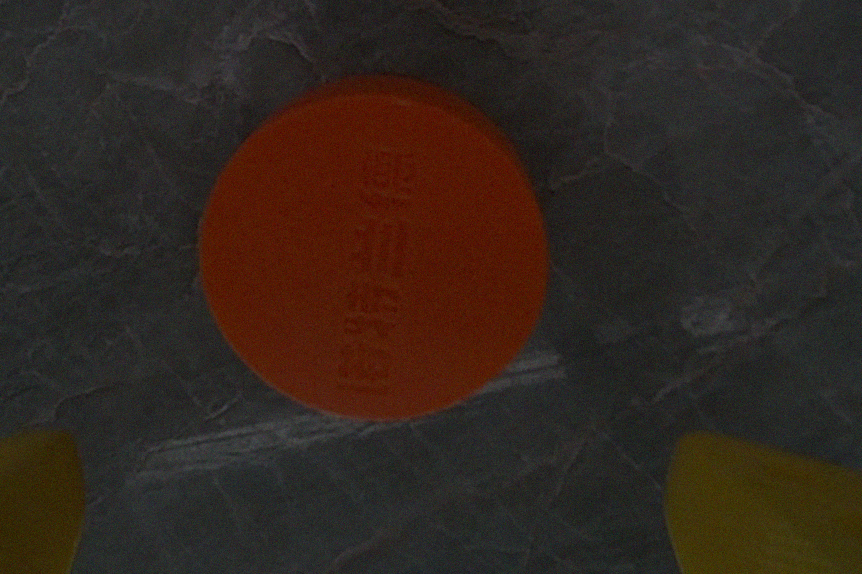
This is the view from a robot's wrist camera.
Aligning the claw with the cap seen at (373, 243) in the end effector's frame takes 0 cm to the left and 2 cm up.
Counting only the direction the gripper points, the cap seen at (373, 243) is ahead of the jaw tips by 2 cm.
